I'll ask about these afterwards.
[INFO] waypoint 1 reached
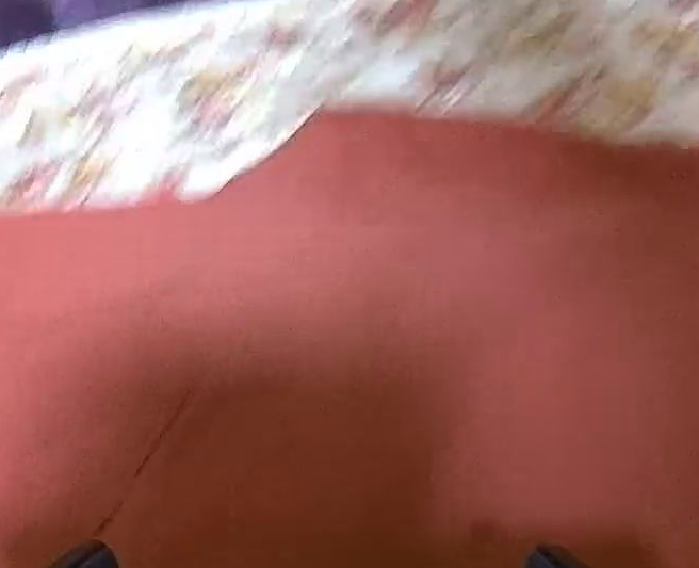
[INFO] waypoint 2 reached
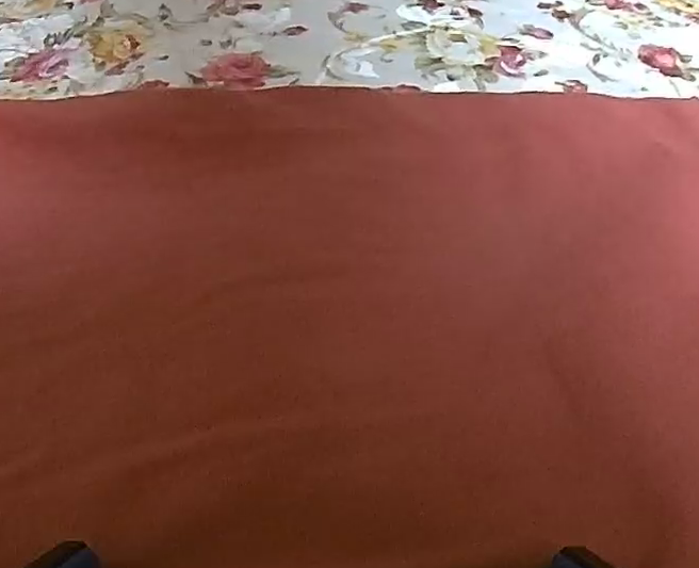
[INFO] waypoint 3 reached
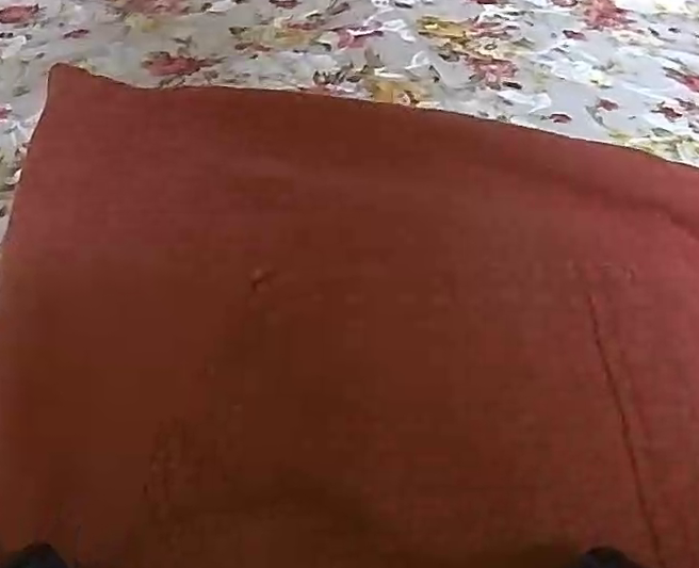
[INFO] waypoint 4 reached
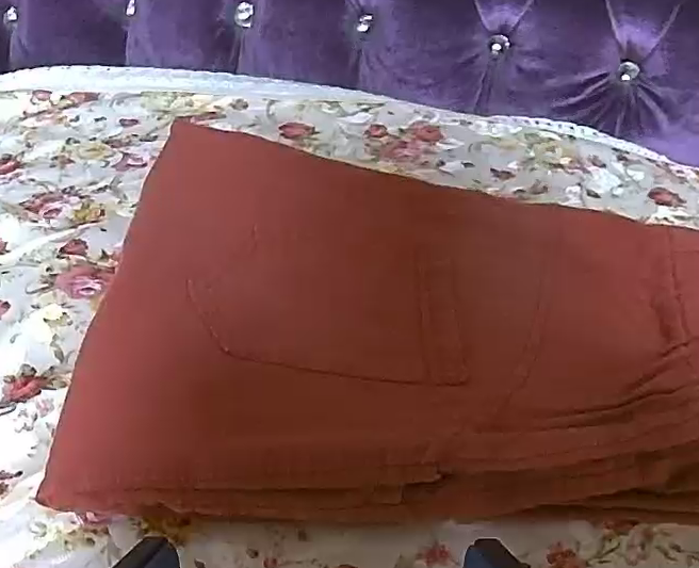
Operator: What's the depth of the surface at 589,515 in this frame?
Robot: ~28.7 cm
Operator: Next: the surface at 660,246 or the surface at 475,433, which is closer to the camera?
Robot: The surface at 475,433
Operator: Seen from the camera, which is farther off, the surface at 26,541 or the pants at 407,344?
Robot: The pants at 407,344
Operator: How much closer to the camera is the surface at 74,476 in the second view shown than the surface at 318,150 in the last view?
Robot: 34.4 cm
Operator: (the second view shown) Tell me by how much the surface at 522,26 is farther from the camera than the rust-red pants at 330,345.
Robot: ~12.4 cm
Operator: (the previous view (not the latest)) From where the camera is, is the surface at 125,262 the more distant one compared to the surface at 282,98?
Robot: No
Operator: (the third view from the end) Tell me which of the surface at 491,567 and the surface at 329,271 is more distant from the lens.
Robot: The surface at 329,271
